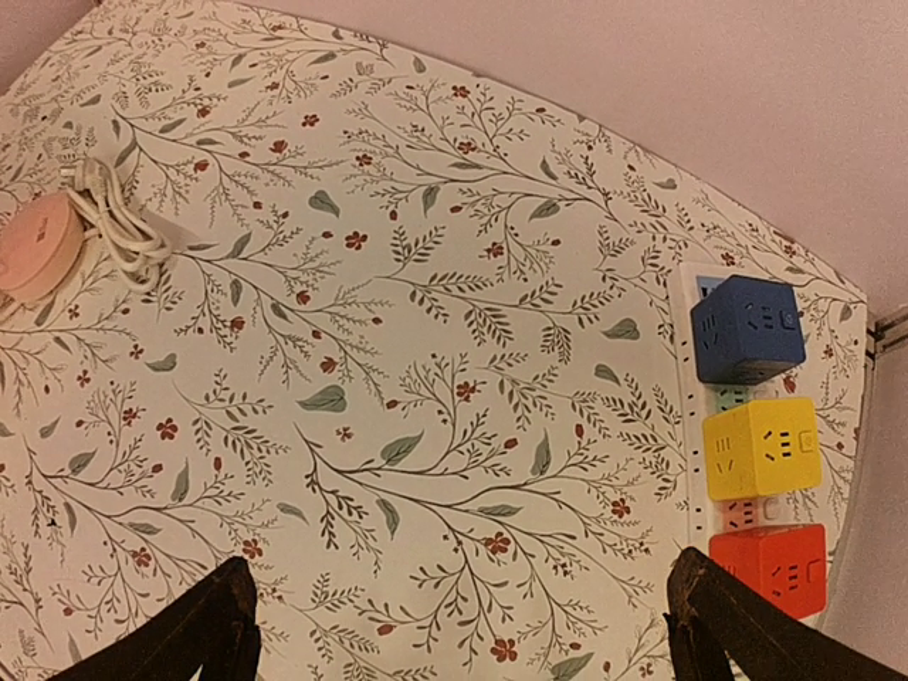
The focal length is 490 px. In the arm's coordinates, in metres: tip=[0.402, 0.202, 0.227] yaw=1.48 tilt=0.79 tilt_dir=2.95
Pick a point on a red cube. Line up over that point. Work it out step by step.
Red cube: pixel (771, 568)
Going straight down, the gripper lands at: (427, 535)
Gap right in the image ≈ 0.195 m
Gap up in the image ≈ -0.037 m
Image right, in the arm's axes = (cos(yaw), sin(yaw)) = (cos(1.48), sin(1.48)) = (0.091, 0.996)
Image up, in the arm's axes = (-sin(yaw), cos(yaw)) = (-0.996, 0.091)
Move = gap right × image right + gap up × image up = 0.195 × (0.091, 0.996) + (-0.037) × (-0.996, 0.091) = (0.055, 0.191) m
Goal = tip + move = (0.402, 0.202) + (0.055, 0.191) = (0.457, 0.393) m
Length of the move = √(0.055² + 0.191²) = 0.199 m
Already lined up (within 0.02 m)? 0.199 ≥ 0.02, so no
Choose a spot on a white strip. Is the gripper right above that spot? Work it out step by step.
White strip: pixel (694, 284)
Going straight down, the gripper lands at: (427, 535)
Gap right in the image ≈ 0.206 m
Gap up in the image ≈ 0.171 m
Image right, in the arm's axes = (cos(yaw), sin(yaw)) = (cos(1.48), sin(1.48)) = (0.091, 0.996)
Image up, in the arm's axes = (-sin(yaw), cos(yaw)) = (-0.996, 0.091)
Move = gap right × image right + gap up × image up = 0.206 × (0.091, 0.996) + 0.171 × (-0.996, 0.091) = (-0.152, 0.221) m
Goal = tip + move = (0.402, 0.202) + (-0.152, 0.221) = (0.250, 0.423) m
Length of the move = √((-0.152)² + 0.221²) = 0.268 m
Lined up (within 0.02 m)? 0.268 ≥ 0.02, so no
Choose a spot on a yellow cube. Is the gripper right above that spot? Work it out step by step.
Yellow cube: pixel (762, 447)
Going straight down, the gripper lands at: (427, 535)
Gap right in the image ≈ 0.195 m
Gap up in the image ≈ 0.037 m
Image right, in the arm's axes = (cos(yaw), sin(yaw)) = (cos(1.48), sin(1.48)) = (0.091, 0.996)
Image up, in the arm's axes = (-sin(yaw), cos(yaw)) = (-0.996, 0.091)
Move = gap right × image right + gap up × image up = 0.195 × (0.091, 0.996) + 0.037 × (-0.996, 0.091) = (-0.019, 0.198) m
Goal = tip + move = (0.402, 0.202) + (-0.019, 0.198) = (0.383, 0.400) m
Length of the move = √((-0.019)² + 0.198²) = 0.199 m
Lined up (within 0.02 m)? 0.199 ≥ 0.02, so no
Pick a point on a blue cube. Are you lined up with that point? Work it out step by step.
Blue cube: pixel (749, 329)
Going straight down, the gripper lands at: (427, 535)
Gap right in the image ≈ 0.202 m
Gap up in the image ≈ 0.112 m
Image right, in the arm's axes = (cos(yaw), sin(yaw)) = (cos(1.48), sin(1.48)) = (0.091, 0.996)
Image up, in the arm's axes = (-sin(yaw), cos(yaw)) = (-0.996, 0.091)
Move = gap right × image right + gap up × image up = 0.202 × (0.091, 0.996) + 0.112 × (-0.996, 0.091) = (-0.093, 0.211) m
Goal = tip + move = (0.402, 0.202) + (-0.093, 0.211) = (0.309, 0.413) m
Length of the move = √((-0.093)² + 0.211²) = 0.231 m
Lined up (within 0.02 m)? 0.231 ≥ 0.02, so no
